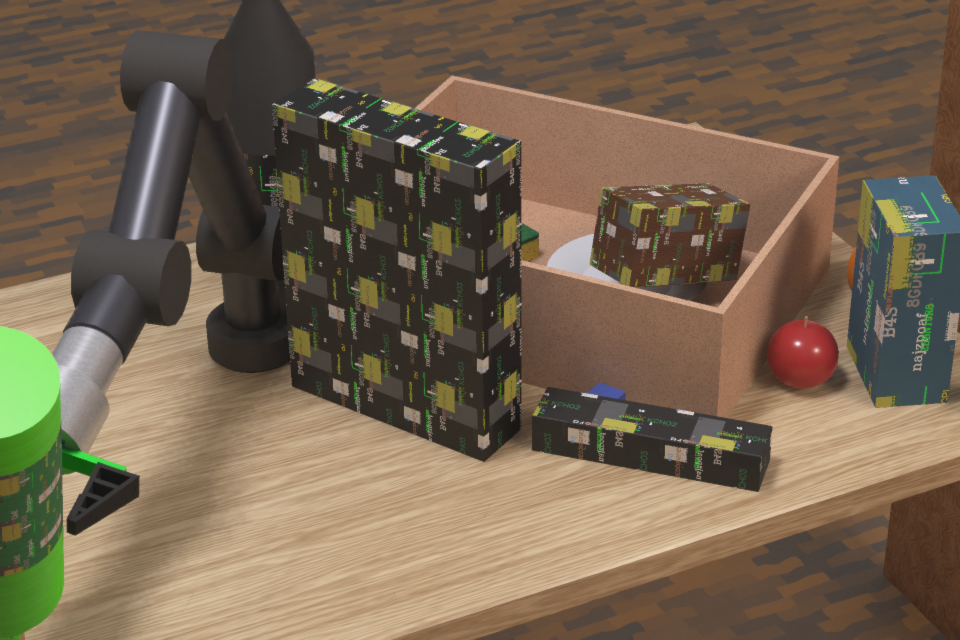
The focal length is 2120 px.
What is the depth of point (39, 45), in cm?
422.3
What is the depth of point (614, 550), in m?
1.661
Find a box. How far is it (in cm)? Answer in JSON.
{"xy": [669, 234], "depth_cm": 189.2}
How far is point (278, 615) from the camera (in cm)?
160.0
